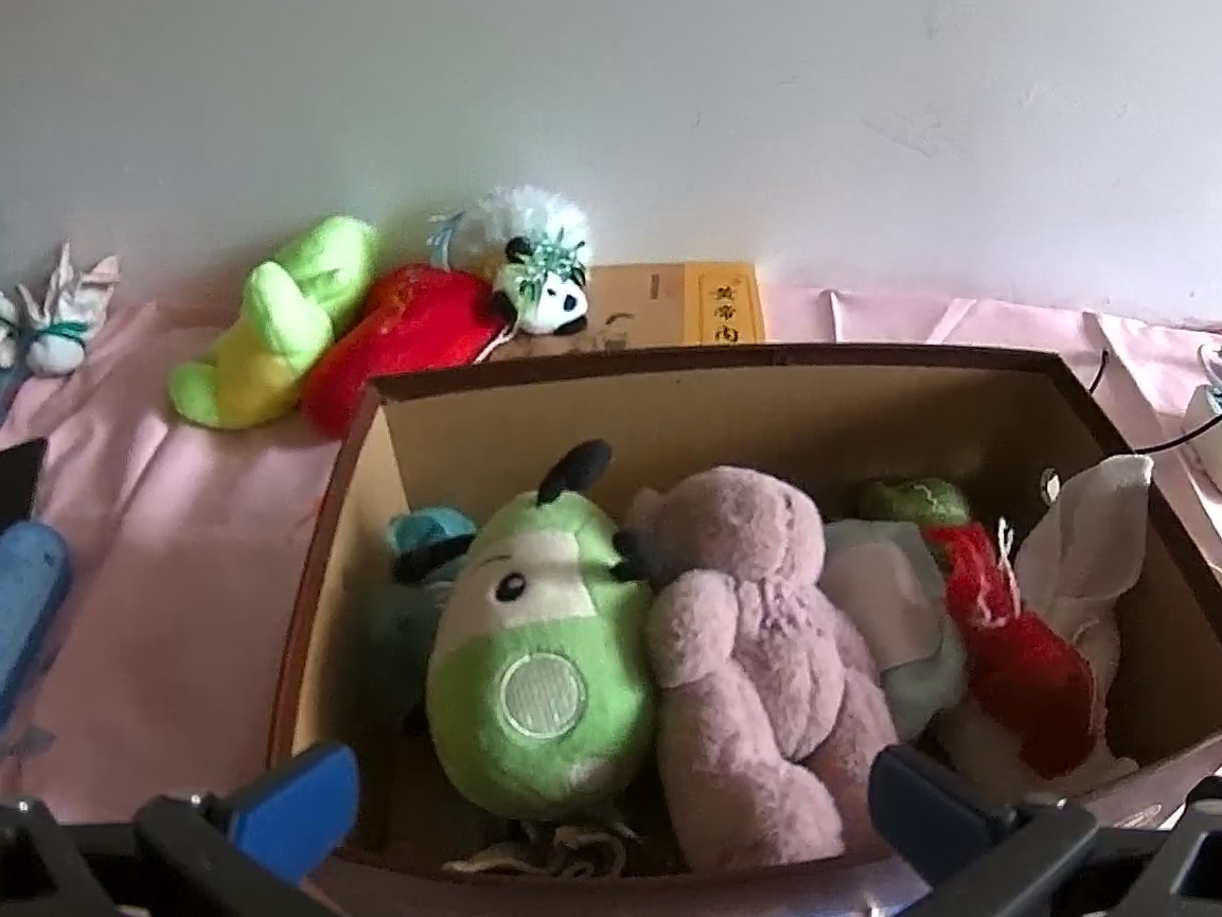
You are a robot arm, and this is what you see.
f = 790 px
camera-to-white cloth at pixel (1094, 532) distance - 27 cm
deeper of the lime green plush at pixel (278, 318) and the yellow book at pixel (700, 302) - the yellow book
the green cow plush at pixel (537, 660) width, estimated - 6 cm
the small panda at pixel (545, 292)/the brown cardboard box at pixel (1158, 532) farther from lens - the small panda
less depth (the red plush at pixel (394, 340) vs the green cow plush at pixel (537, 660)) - the green cow plush
